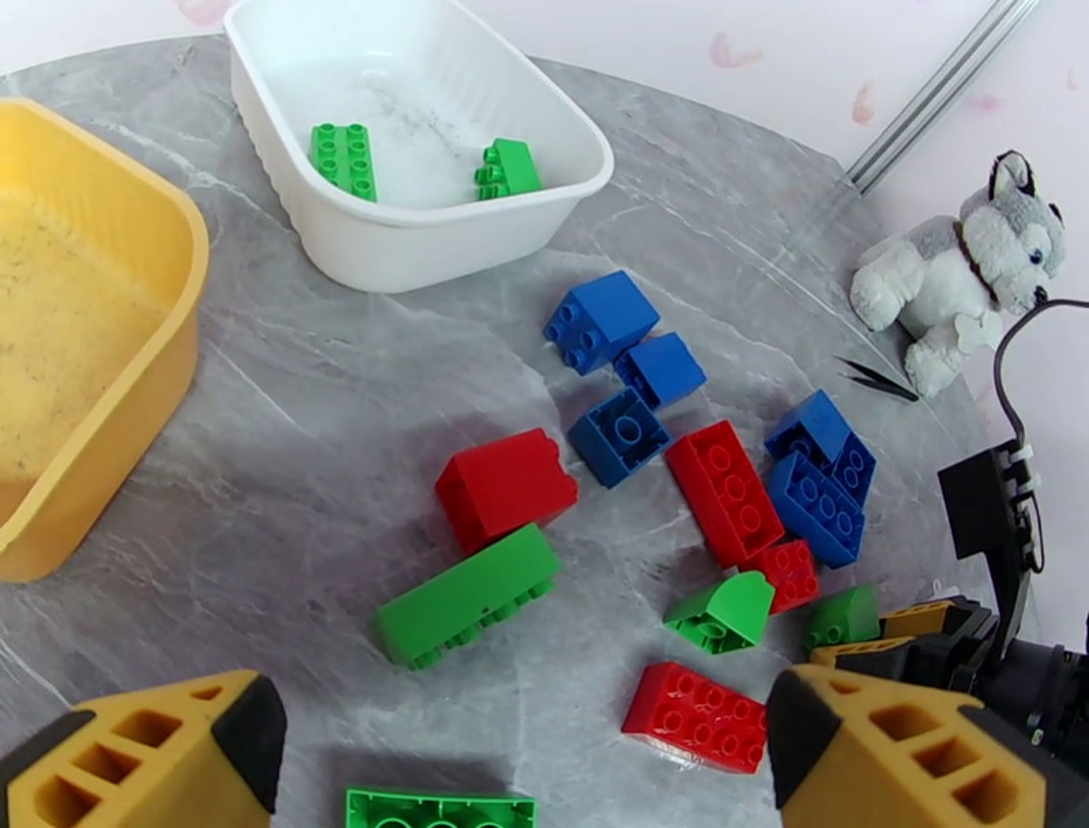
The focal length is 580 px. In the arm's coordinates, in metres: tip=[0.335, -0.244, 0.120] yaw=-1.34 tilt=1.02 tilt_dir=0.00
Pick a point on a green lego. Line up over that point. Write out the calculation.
Green lego: pixel (478, 593)
Spot straight below the gripper: (419, 705)
Gap right in the image: about 0.012 m
Gap up in the image: about 0.038 m
Image right, in the arm's axes = (cos(yaw), sin(yaw)) = (cos(-1.34), sin(-1.34)) = (0.229, -0.973)
Image up, in the arm's axes = (-sin(yaw), cos(yaw)) = (0.973, 0.229)
Move = gap right * image right + gap up * image up = 0.012 * (0.229, -0.973) + 0.038 * (0.973, 0.229) = (0.040, -0.003) m
New position = tip + move = (0.335, -0.244) + (0.040, -0.003) = (0.375, -0.247) m
Length of the move = sqrt(0.040^2 + (-0.003)^2) = 0.040 m
Lined up already (within 0.02 m)? 0.040 >= 0.02, so no
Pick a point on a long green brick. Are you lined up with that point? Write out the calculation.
Long green brick: pixel (372, 809)
Spot straight below the gripper: (419, 705)
Gap right in the image: about -0.019 m
Gap up in the image: about -0.039 m
Image right, in the arm's axes = (cos(yaw), sin(yaw)) = (cos(-1.34), sin(-1.34)) = (0.229, -0.973)
Image up, in the arm's axes = (-sin(yaw), cos(yaw)) = (0.973, 0.229)
Move = gap right * image right + gap up * image up = -0.019 * (0.229, -0.973) + (-0.039) * (0.973, 0.229) = (-0.042, 0.010) m
New position = tip + move = (0.335, -0.244) + (-0.042, 0.010) = (0.293, -0.234) m
Length of the move = sqrt((-0.042)^2 + 0.010^2) = 0.043 m
Lined up (within 0.02 m)? 0.043 >= 0.02, so no
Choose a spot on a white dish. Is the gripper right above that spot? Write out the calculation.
White dish: pixel (414, 70)
Spot straight below the gripper: (419, 705)
Gap right in the image: about -0.052 m
Gap up in the image: about 0.384 m
Image right, in the arm's axes = (cos(yaw), sin(yaw)) = (cos(-1.34), sin(-1.34)) = (0.229, -0.973)
Image up, in the arm's axes = (-sin(yaw), cos(yaw)) = (0.973, 0.229)
Move = gap right * image right + gap up * image up = -0.052 * (0.229, -0.973) + 0.384 * (0.973, 0.229) = (0.362, 0.139) m
New position = tip + move = (0.335, -0.244) + (0.362, 0.139) = (0.697, -0.105) m
Length of the move = sqrt(0.362^2 + 0.139^2) = 0.388 m
Lined up (within 0.02 m)? 0.388 >= 0.02, so no
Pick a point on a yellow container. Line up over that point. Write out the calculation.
Yellow container: pixel (104, 245)
Spot straight below the gripper: (419, 705)
Gap right in the image: about -0.176 m
Gap up in the image: about 0.168 m
Image right, in the arm's axes = (cos(yaw), sin(yaw)) = (cos(-1.34), sin(-1.34)) = (0.229, -0.973)
Image up, in the arm's axes = (-sin(yaw), cos(yaw)) = (0.973, 0.229)
Move = gap right * image right + gap up * image up = -0.176 * (0.229, -0.973) + 0.168 * (0.973, 0.229) = (0.123, 0.210) m
New position = tip + move = (0.335, -0.244) + (0.123, 0.210) = (0.458, -0.034) m
Length of the move = sqrt(0.123^2 + 0.210^2) = 0.243 m
Lined up already (within 0.02 m)? 0.243 >= 0.02, so no
